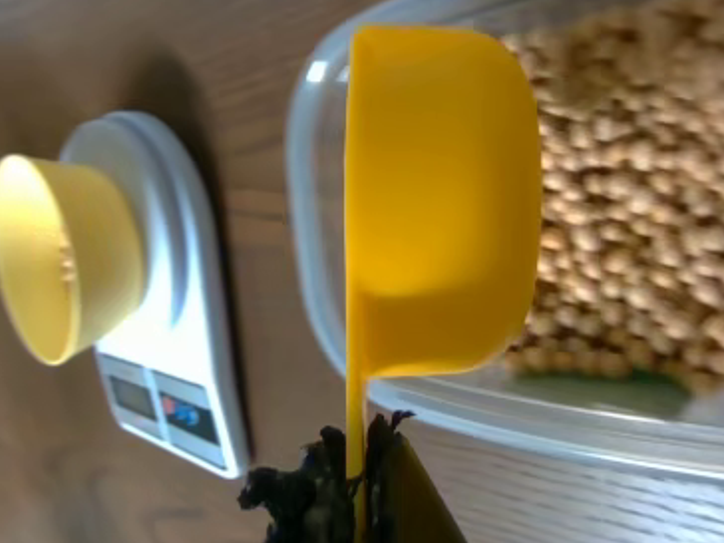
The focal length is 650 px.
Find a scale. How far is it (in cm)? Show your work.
Pixel: (168, 364)
Edge pixels: (123, 113), (185, 457)
Apparent span = √((185 − 123)² + (457 − 113)²) = 350 px
True span ≈ 21.6 cm
Depth = focal length × true span / apparent span = 650 × 21.6 / 350 = 40.1 cm
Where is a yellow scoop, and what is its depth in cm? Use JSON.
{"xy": [440, 106], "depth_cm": 9.9}
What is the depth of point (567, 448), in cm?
15.8
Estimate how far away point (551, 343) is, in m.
0.174
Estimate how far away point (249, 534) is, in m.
0.404
